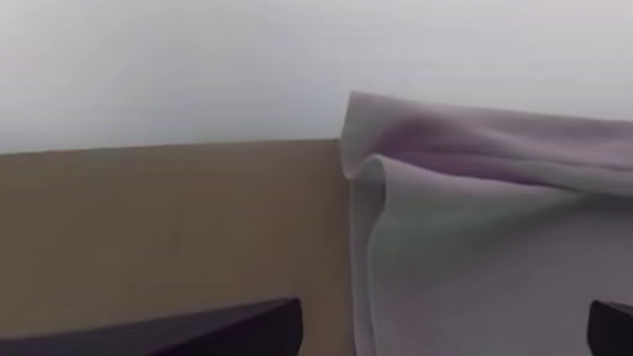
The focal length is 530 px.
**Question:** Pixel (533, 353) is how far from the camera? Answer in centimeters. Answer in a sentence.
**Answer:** Pixel (533, 353) lies at roughly 17.8 centimeters from the camera.

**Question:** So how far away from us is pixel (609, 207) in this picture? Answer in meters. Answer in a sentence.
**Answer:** The distance from the camera to pixel (609, 207) is 0.198 meters.

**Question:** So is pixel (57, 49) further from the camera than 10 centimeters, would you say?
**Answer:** yep

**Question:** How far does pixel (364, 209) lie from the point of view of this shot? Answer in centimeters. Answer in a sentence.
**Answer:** In this image, the depth of pixel (364, 209) is roughly 20.7 centimeters.

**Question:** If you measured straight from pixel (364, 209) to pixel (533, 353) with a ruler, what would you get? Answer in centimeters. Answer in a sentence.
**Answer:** distance from pixel (364, 209) to pixel (533, 353) is roughly 8.7 centimeters

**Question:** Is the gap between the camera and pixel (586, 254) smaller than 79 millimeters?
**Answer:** nope

